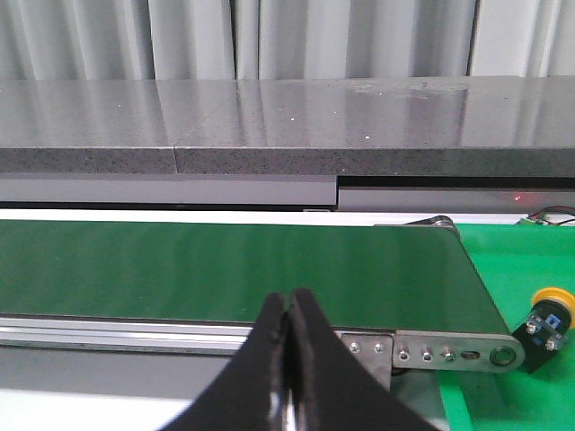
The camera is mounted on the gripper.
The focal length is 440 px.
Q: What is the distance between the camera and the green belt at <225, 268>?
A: 37.0 centimeters.
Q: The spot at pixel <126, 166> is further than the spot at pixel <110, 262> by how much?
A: 22.5 centimeters.
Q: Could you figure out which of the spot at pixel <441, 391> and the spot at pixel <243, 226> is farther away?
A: The spot at pixel <243, 226>.
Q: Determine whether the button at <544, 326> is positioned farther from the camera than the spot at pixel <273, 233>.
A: Nope.
